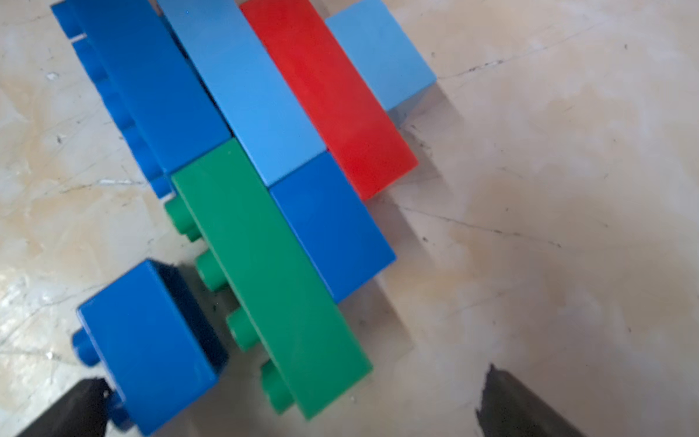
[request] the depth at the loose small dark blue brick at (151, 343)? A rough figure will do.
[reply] 4 in
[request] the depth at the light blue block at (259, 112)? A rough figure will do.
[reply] 4 in
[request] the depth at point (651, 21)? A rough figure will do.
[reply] 7 in
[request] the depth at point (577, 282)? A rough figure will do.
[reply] 6 in
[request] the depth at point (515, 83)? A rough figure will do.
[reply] 6 in
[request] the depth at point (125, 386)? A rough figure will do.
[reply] 3 in
